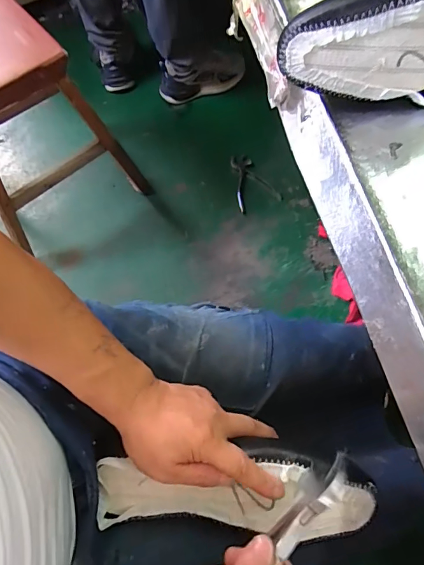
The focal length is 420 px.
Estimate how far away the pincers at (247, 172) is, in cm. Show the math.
Opposite edges: (231, 157), (282, 199)
True size parallel to the image plane ≈ 18.6 cm
Apparent size = √((282 − 231)² + (199 − 157)²) = 66 px
Depth = focal length × true size ÷ apparent size = 420 × 18.6 ÷ 66 = 118.4 cm
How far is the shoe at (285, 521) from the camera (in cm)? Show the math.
Opposite edges: (98, 495), (375, 509)
True size parallel to the image plane ≈ 24.8 cm
Apparent size = √((375 − 98)² + (509 − 495)²) = 277 px
Depth = focal length × true size ÷ apparent size = 420 × 24.8 ÷ 277 = 37.6 cm
